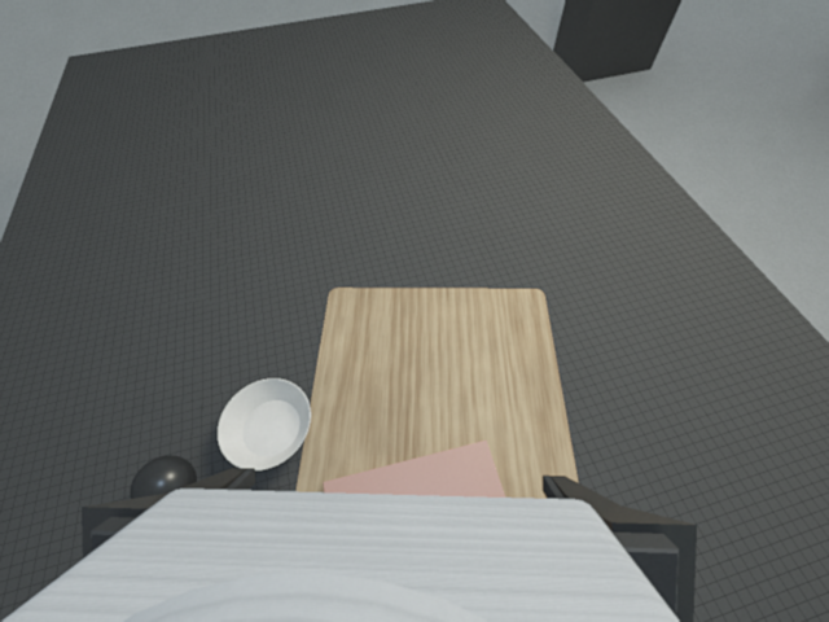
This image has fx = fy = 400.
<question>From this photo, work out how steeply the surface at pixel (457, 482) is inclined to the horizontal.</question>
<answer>about 0°</answer>
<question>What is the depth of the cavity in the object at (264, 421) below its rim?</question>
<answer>about 2 centimetres</answer>
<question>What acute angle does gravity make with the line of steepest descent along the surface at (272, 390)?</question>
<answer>about 38°</answer>
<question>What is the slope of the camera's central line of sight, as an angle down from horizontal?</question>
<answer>about 58°</answer>
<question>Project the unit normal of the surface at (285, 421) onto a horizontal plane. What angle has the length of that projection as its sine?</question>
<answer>about 0°</answer>
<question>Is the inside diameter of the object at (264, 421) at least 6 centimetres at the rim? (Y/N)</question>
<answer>Y</answer>
